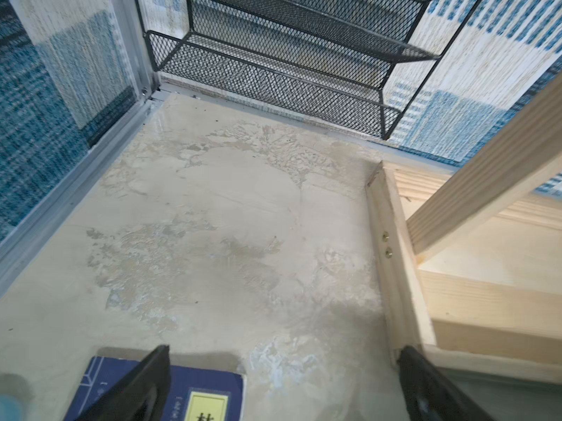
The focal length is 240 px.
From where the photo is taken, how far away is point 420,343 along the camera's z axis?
8.8 centimetres

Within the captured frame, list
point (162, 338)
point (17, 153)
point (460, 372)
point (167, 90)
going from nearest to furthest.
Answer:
point (460, 372)
point (162, 338)
point (17, 153)
point (167, 90)

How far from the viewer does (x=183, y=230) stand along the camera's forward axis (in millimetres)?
272

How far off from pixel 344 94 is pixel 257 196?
0.628 feet

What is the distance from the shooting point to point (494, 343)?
25.1 cm

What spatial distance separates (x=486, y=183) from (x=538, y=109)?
5.1 centimetres

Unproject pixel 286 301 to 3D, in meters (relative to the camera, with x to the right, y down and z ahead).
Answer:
(0.006, 0.089, 0.250)

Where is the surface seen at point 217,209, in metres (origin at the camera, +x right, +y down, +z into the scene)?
(-0.078, -0.002, 0.293)

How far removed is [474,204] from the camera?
0.603ft

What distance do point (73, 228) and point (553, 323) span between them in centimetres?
55.5

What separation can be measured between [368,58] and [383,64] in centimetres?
2.6

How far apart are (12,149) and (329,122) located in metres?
0.428

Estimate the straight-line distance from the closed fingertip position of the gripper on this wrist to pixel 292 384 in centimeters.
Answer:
15.3

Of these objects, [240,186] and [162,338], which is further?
[240,186]

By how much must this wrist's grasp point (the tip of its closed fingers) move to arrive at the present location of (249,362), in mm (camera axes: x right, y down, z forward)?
(-32, 81, 121)

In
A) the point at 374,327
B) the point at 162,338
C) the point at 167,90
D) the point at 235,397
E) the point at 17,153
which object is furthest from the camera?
the point at 167,90

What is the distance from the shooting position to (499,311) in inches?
10.67

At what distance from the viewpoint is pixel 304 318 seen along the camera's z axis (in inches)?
9.59

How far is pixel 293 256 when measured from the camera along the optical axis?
0.276 metres

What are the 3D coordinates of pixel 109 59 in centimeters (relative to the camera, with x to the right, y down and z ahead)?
(-26.6, -22.1, 37.1)

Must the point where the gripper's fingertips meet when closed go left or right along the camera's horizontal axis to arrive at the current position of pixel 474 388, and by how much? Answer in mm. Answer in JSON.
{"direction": "right", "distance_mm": 49}

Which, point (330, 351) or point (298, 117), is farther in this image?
point (298, 117)

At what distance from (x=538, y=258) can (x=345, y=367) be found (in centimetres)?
32.0

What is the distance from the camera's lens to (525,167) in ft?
0.486

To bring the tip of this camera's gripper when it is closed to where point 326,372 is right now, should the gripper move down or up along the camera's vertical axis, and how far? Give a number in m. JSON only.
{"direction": "down", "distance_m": 0.093}

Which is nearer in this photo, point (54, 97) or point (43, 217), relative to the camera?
point (43, 217)

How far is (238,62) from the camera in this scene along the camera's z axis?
13.33 inches
